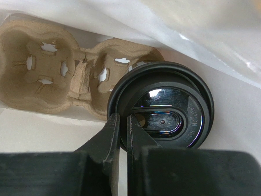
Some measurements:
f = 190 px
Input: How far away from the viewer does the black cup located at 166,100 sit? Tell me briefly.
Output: Around 0.142 metres.
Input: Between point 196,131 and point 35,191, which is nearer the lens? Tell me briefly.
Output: It's point 35,191.
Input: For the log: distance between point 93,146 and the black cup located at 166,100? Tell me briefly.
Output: My estimate is 0.077 metres.
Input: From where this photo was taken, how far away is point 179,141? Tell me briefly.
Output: 0.152 metres from the camera.
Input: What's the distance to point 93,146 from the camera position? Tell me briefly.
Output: Depth: 0.082 metres.
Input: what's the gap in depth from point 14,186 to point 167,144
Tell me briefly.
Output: by 0.122 metres
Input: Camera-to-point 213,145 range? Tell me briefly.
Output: 0.237 metres, roughly.
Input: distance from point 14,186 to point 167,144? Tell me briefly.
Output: The distance is about 0.134 metres.
